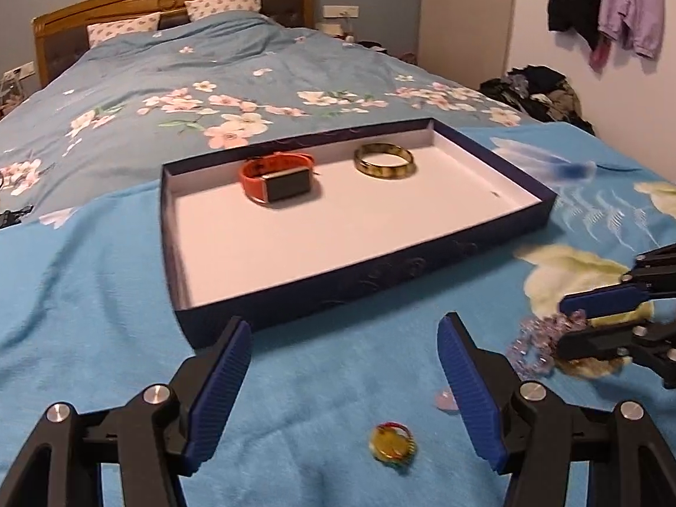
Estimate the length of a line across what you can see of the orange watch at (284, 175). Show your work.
Actual size ≈ 6.2 cm
Opposite edges: (241, 186), (313, 168)
Size in the image = √((313 - 241)² + (186 - 168)²) = 74 px
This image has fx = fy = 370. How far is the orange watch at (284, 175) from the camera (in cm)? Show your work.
Distance from the camera = focal length · actual size / size in the image = 370 · 6.2 / 74 = 31.0 cm
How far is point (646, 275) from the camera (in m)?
0.17
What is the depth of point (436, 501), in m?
0.12
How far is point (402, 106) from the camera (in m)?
0.80
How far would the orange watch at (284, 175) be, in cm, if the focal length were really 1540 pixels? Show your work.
Distance from the camera = focal length · actual size / size in the image = 1540 · 6.2 / 74 = 129.0 cm
